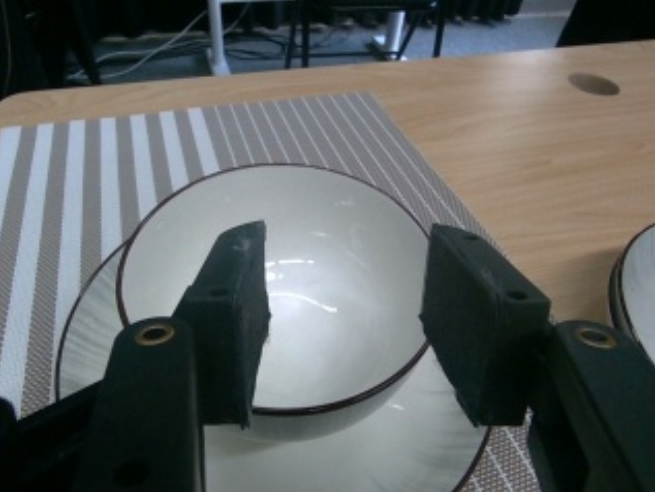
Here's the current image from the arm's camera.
The white bowl at (333, 224) is at a depth of 202 mm.
Straight-line distance, the white bowl at (333, 224) to the white saucer plate at (89, 329): 116 mm.
As the crow flies, the point at (100, 319) to the point at (48, 468) is 149 mm.
The real-world distance between the point at (474, 185) and the point at (449, 36) is approximately 2107 mm.
The real-world distance between the point at (379, 123) and the point at (323, 364) is approximately 235 mm.
From the lens, the white saucer plate at (89, 329) is about 189 mm away.
Comparing how far the point at (449, 36) and the point at (323, 364) are from the camera, the nearer is the point at (323, 364).
